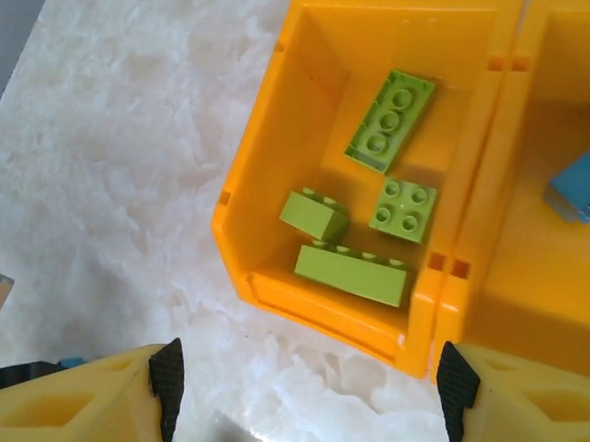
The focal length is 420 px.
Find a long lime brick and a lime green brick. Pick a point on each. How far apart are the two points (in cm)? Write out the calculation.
Long lime brick: at (364, 274), depth ≈ 22.6 cm
Lime green brick: at (404, 208), depth ≈ 23.7 cm
Difference across the image ≈ 4.3 cm
Depth difference = 23.7 - 22.6 = 1.1 cm
Total distance = √(difference across the image² + depth difference²) = √(4.3² + 1.1²) = 4.4 cm
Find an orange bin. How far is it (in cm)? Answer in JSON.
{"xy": [512, 277], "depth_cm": 22.3}
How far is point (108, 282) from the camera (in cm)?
35.3
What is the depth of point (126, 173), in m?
0.373
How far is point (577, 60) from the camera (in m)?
0.195
